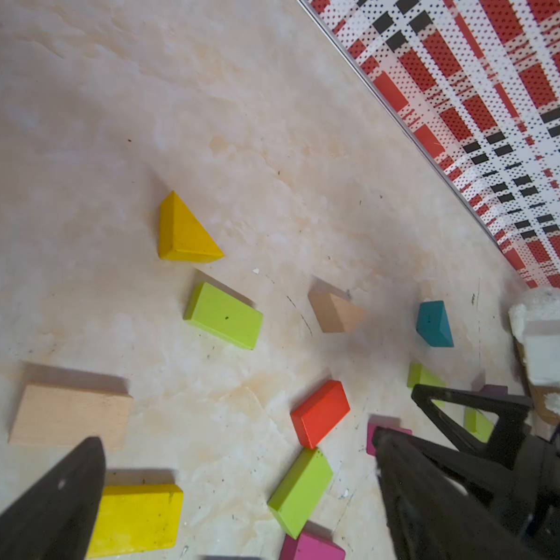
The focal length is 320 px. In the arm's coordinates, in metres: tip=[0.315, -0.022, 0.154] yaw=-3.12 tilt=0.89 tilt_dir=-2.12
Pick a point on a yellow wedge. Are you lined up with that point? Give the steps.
Yellow wedge: at (183, 233)
Where the gripper would land if lowered straight down: (129, 406)
Gap right in the image ≈ 0.022 m
Gap up in the image ≈ 0.107 m
Image right, in the arm's axes = (cos(yaw), sin(yaw)) = (cos(-3.12), sin(-3.12)) = (-1.000, -0.022)
Image up, in the arm's axes = (-sin(yaw), cos(yaw)) = (0.022, -1.000)
Move = gap right × image right + gap up × image up = 0.022 × (-1.000, -0.022) + 0.107 × (0.022, -1.000) = (-0.020, -0.107) m
New position = tip + move = (0.315, -0.022) + (-0.020, -0.107) = (0.295, -0.129) m
Length of the move = √((-0.020)² + (-0.107)²) = 0.109 m
Lined up (within 0.02 m)? 0.109 ≥ 0.02, so no
